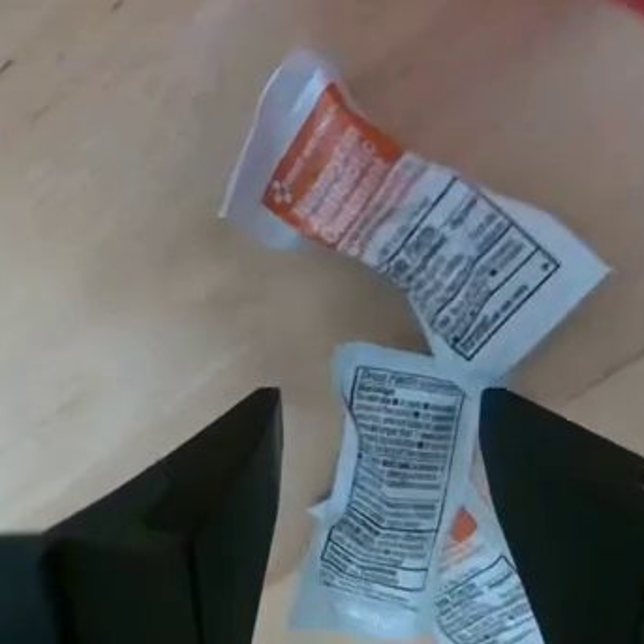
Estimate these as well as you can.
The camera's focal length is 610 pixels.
- the white printed packet near x=361, y=460 forward offset from the gripper tips along the approach axis (centimetres): 0.5
- the white printed packet near x=361, y=460 in-plane end effector correction (centimetres; use signs: + is right and up): [-0.4, -1.2]
